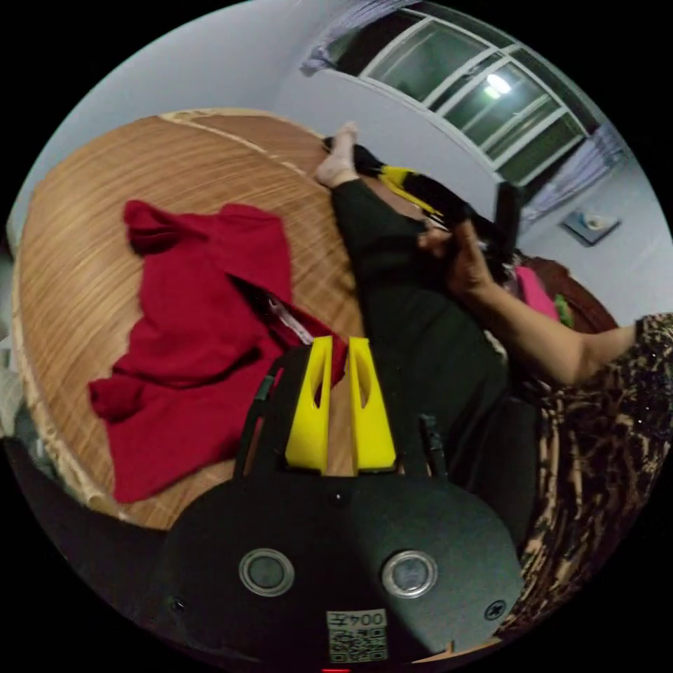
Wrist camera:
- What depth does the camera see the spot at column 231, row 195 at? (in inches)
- Roughly 13.2 in.
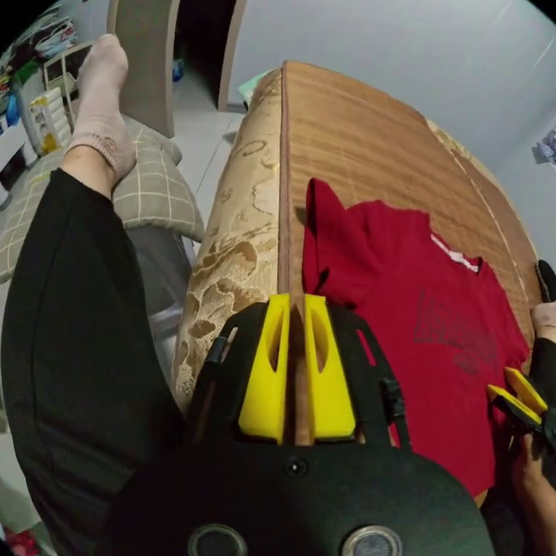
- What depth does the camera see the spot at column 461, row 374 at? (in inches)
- Roughly 8.8 in.
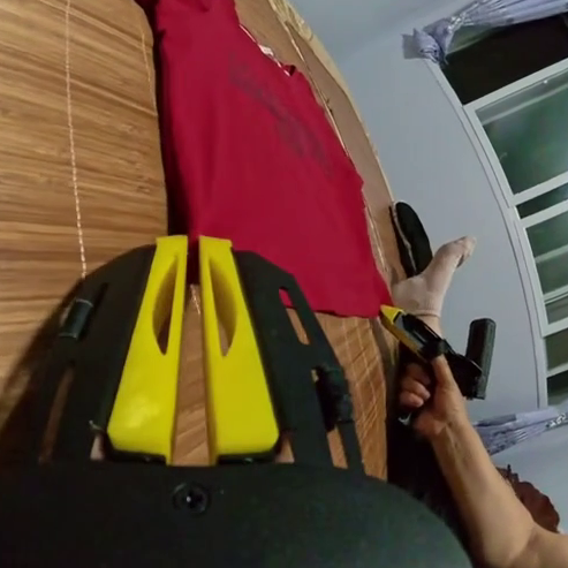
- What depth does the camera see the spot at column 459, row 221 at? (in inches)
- Roughly 84.3 in.
